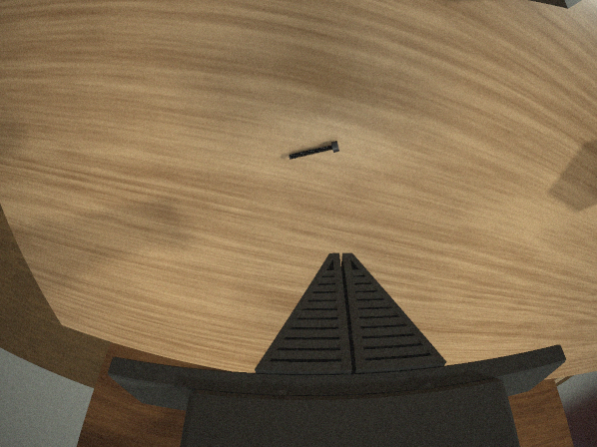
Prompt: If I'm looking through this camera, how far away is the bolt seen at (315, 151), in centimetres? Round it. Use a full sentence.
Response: Seen from the camera, the bolt seen at (315, 151) lies at a depth of 16 centimetres.

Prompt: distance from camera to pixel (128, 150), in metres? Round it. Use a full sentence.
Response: In this image, the depth of pixel (128, 150) is roughly 0.17 metres.

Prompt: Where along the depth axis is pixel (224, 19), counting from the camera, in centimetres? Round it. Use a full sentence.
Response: Pixel (224, 19) appears at a camera distance of 12 centimetres.

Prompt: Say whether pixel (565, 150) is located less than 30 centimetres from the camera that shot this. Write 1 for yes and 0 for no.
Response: 1

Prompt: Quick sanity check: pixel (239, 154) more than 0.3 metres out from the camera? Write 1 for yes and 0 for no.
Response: 0

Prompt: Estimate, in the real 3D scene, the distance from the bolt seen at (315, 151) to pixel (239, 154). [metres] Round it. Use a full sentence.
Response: A string stretched from the bolt seen at (315, 151) to pixel (239, 154) would measure 0.04 metres.

